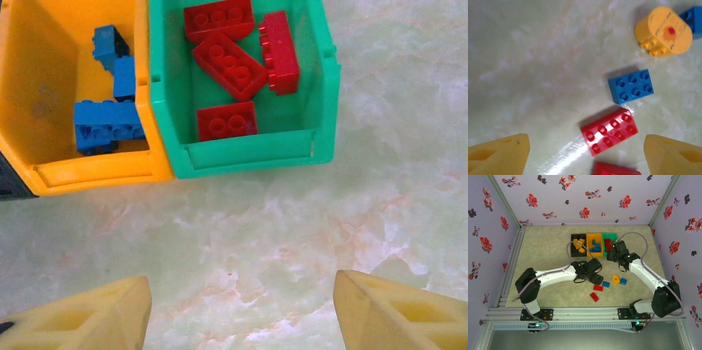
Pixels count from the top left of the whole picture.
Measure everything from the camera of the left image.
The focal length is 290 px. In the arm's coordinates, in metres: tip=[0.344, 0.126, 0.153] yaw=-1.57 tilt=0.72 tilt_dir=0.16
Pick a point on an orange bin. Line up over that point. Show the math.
Orange bin: pixel (157, 157)
Going straight down, the gripper lands at: (266, 268)
Gap right in the image ≈ -0.072 m
Gap up in the image ≈ 0.082 m
Image right, in the arm's axes = (cos(yaw), sin(yaw)) = (cos(-1.57), sin(-1.57)) = (0.001, -1.000)
Image up, in the arm's axes = (-sin(yaw), cos(yaw)) = (1.000, 0.001)
Move = gap right × image right + gap up × image up = -0.072 × (0.001, -1.000) + 0.082 × (1.000, 0.001) = (0.082, 0.072) m
Target = tip + move = (0.344, 0.126) + (0.082, 0.072) = (0.426, 0.198) m
Distance to move = √(0.082² + 0.072²) = 0.109 m
Already lined up (within 0.02 m)? 0.109 ≥ 0.02, so no
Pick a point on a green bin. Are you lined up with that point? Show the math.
Green bin: pixel (322, 87)
Going straight down, the gripper lands at: (266, 268)
Gap right in the image ≈ 0.046 m
Gap up in the image ≈ 0.113 m
Image right, in the arm's axes = (cos(yaw), sin(yaw)) = (cos(-1.57), sin(-1.57)) = (0.001, -1.000)
Image up, in the arm's axes = (-sin(yaw), cos(yaw)) = (1.000, 0.001)
Move = gap right × image right + gap up × image up = 0.046 × (0.001, -1.000) + 0.113 × (1.000, 0.001) = (0.113, -0.046) m
Target = tip + move = (0.344, 0.126) + (0.113, -0.046) = (0.457, 0.080) m
Distance to move = √(0.113² + (-0.046)²) = 0.122 m
Lined up (within 0.02 m)? 0.122 ≥ 0.02, so no
